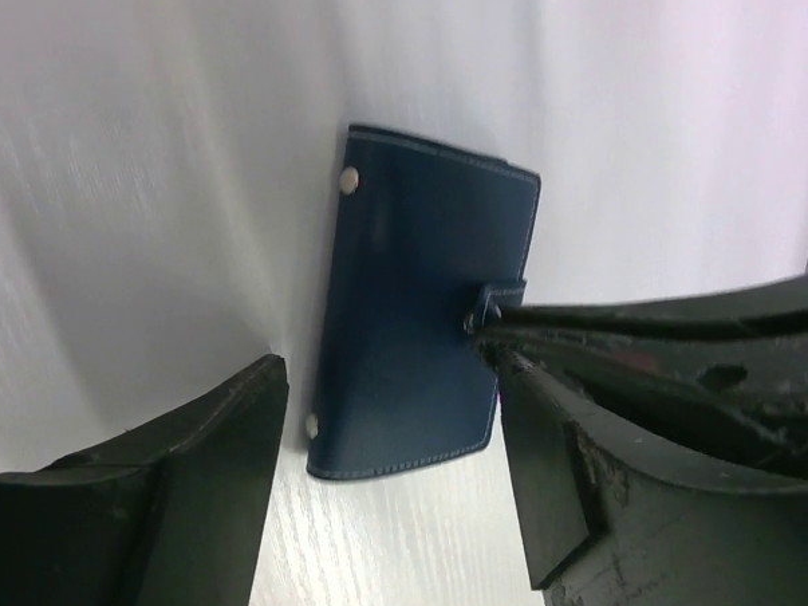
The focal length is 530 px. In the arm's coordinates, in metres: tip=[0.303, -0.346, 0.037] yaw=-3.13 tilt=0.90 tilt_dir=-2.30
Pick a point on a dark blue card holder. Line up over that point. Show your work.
Dark blue card holder: pixel (434, 229)
Where the gripper would land: (369, 357)
Error right in the picture: about 0.023 m
Error up in the picture: about 0.036 m
Picture right, in the arm's axes = (cos(yaw), sin(yaw)) = (cos(-3.13), sin(-3.13)) = (-1.000, -0.012)
Picture up, in the arm's axes = (-sin(yaw), cos(yaw)) = (0.012, -1.000)
Move = error right * picture right + error up * picture up = 0.023 * (-1.000, -0.012) + 0.036 * (0.012, -1.000) = (-0.023, -0.036) m
New position = tip + move = (0.303, -0.346) + (-0.023, -0.036) = (0.280, -0.382) m
Length of the move = sqrt((-0.023)^2 + (-0.036)^2) = 0.043 m
Lined up to begin with (within 0.02 m)? 0.043 >= 0.02, so no
